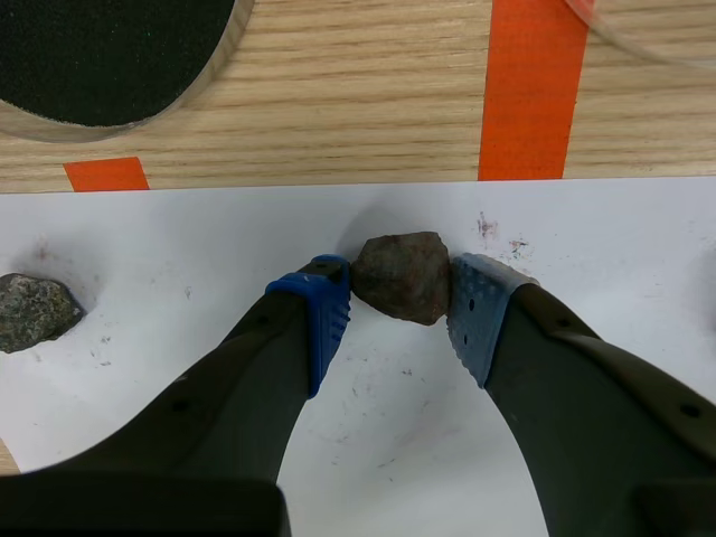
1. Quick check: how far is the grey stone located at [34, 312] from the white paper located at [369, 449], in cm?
10.8 centimetres
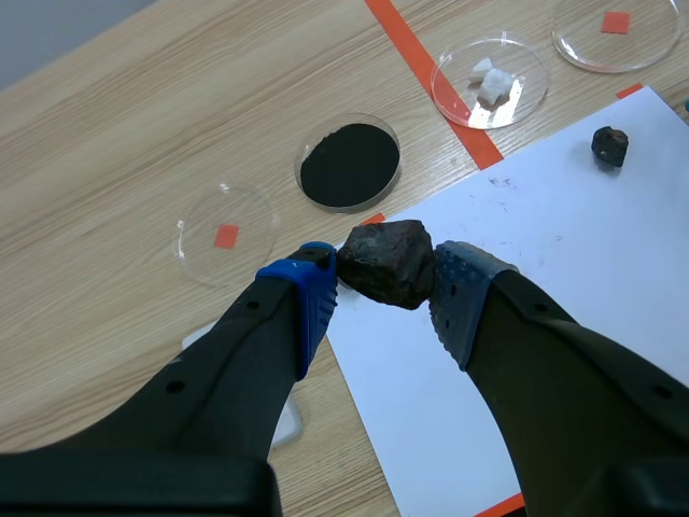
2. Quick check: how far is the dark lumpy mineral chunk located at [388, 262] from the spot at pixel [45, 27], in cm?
61.8 centimetres
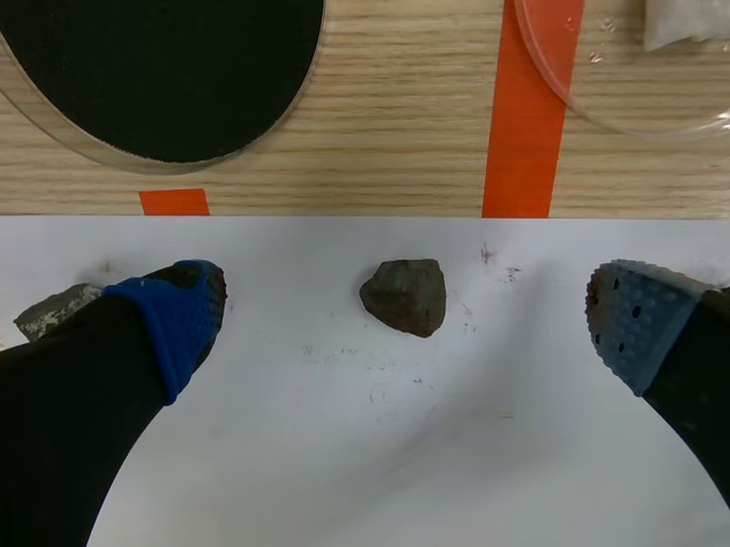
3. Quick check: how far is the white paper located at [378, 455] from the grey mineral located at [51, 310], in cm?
11.9 centimetres
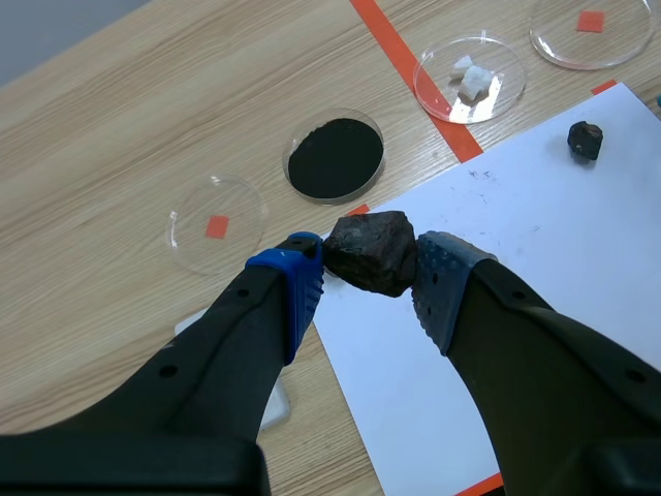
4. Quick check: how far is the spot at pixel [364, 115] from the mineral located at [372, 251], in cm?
26.0 centimetres
